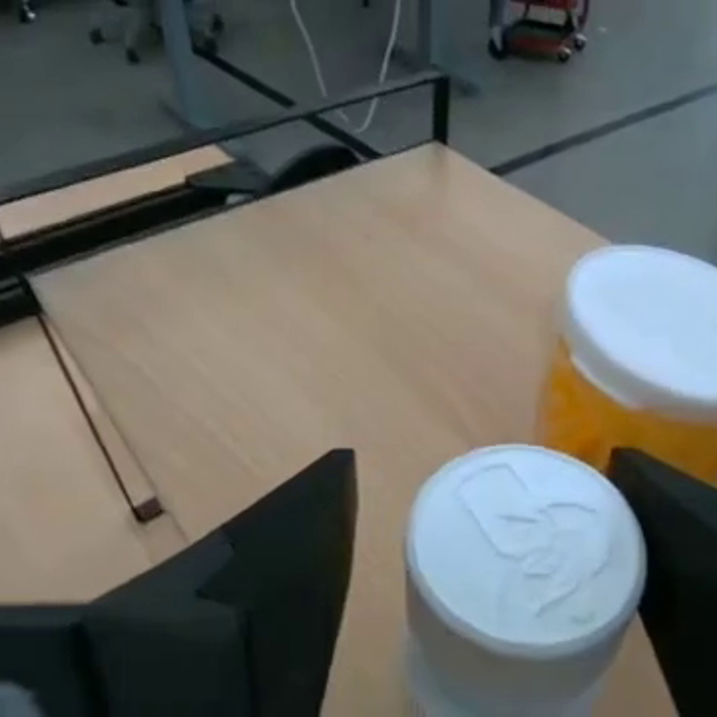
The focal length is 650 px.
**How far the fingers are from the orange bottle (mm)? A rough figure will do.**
around 38 mm

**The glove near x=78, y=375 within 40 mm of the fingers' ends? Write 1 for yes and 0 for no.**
No glove in view, so I can't say.

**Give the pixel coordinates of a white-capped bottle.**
x=522, y=542

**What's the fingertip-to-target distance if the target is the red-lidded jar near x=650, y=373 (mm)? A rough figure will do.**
I don't see any red-lidded jar in this image.

